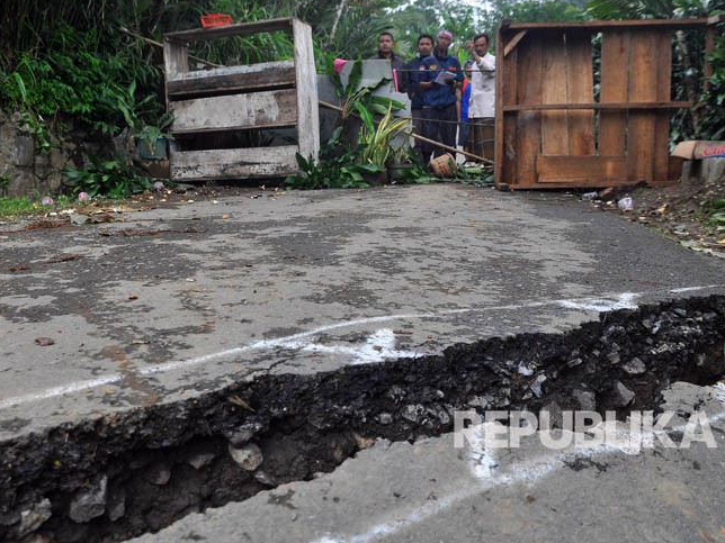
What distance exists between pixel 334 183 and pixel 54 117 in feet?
8.69

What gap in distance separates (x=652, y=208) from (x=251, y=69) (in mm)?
4048

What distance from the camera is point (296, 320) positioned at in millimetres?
2058

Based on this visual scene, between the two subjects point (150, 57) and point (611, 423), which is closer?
point (611, 423)

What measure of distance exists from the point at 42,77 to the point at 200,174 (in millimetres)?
1667

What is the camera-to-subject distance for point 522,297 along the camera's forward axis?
7.81ft

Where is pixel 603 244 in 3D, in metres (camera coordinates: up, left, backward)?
(0.14, -1.24, -3.54)

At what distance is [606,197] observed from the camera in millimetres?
5625

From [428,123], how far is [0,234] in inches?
233

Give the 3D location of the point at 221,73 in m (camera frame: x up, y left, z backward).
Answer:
(1.99, 1.42, -6.94)

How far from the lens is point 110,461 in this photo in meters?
1.39

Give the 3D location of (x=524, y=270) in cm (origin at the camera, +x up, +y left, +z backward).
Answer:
(0, -67, -285)

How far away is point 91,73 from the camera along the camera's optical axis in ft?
21.2

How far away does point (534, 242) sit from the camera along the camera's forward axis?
3.58 meters

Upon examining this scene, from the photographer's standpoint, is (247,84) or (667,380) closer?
(667,380)

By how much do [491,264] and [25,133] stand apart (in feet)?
15.5

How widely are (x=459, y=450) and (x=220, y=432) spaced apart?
523 mm

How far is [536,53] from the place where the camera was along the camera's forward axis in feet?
19.3

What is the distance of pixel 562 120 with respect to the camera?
5.88 m

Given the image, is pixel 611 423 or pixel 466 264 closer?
pixel 611 423

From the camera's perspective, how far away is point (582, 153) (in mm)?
5906

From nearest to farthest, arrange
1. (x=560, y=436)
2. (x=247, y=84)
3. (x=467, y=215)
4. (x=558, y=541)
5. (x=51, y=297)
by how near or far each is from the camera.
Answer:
(x=558, y=541), (x=560, y=436), (x=51, y=297), (x=467, y=215), (x=247, y=84)

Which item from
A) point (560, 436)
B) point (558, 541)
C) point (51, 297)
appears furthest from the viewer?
point (51, 297)
